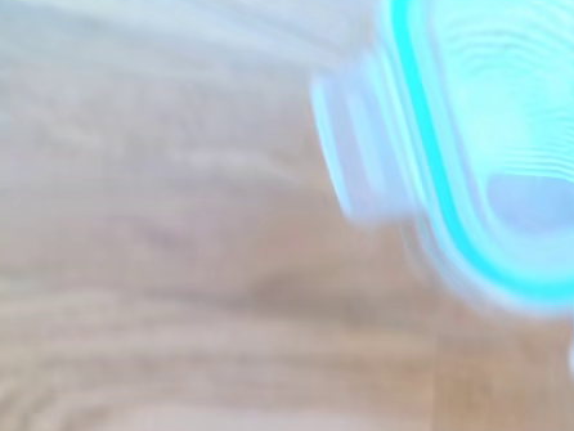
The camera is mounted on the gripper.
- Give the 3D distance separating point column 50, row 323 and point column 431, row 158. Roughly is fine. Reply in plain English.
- The 3D distance between point column 50, row 323 and point column 431, row 158 comes to 14 cm.
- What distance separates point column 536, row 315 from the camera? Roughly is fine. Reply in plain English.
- Point column 536, row 315 has a depth from the camera of 32 cm.
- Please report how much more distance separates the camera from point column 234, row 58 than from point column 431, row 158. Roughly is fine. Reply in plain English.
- In this image, point column 234, row 58 is behind point column 431, row 158 by roughly 6 cm.
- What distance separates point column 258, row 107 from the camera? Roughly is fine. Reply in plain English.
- Measured from the camera, point column 258, row 107 is 30 cm away.
